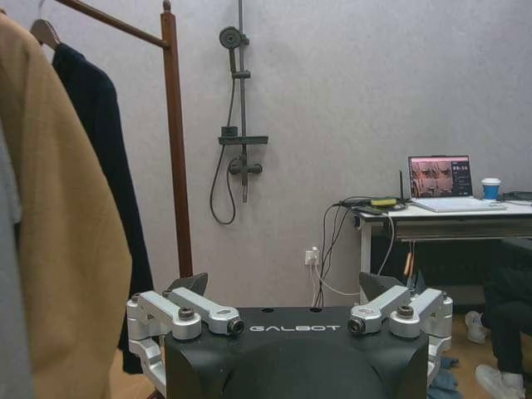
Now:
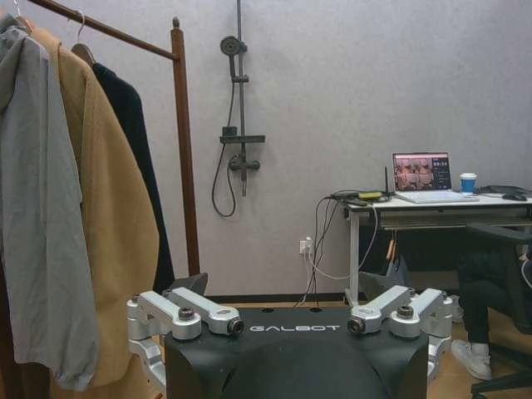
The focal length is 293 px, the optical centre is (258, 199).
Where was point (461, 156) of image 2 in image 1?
[483, 160]
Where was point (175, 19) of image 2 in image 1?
[166, 2]
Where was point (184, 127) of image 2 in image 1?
[175, 125]
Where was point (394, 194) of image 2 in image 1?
[410, 201]
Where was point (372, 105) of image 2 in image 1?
[385, 103]
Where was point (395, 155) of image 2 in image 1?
[411, 159]
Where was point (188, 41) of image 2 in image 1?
[184, 32]
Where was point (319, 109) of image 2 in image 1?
[327, 108]
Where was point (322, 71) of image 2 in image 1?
[331, 66]
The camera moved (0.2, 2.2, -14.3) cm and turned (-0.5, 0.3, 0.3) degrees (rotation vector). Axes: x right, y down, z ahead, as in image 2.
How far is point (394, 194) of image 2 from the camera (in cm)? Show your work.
In image 1: (410, 201)
Lens distortion: small
With the camera's turn undone = (410, 201) rotated by (0.5, -0.3, -0.3) degrees = (408, 198)
Shift in x = 408 - 394 = 14 px
Pixels from centre = 408 - 258 = 150 px
Depth = (focal length * move right - pixels from centre * move ahead) / shift = (293 * 0.2 - 150 * (-14.3)) / 14 = (58.6 - (-2145)) / 14 = 2203.6 / 14 = 157.4 cm
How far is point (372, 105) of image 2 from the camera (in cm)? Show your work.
In image 1: (385, 103)
Lens distortion: small
With the camera's turn undone = (385, 103) rotated by (0.5, -0.3, -0.3) degrees = (383, 100)
Shift in x = 383 - 372 = 11 px
Pixels from centre = 383 - 258 = 125 px
Depth = (focal length * move right - pixels from centre * move ahead) / shift = (293 * 0.2 - 125 * (-14.3)) / 11 = (58.6 - (-1787.5)) / 11 = 1846.1 / 11 = 167.8 cm
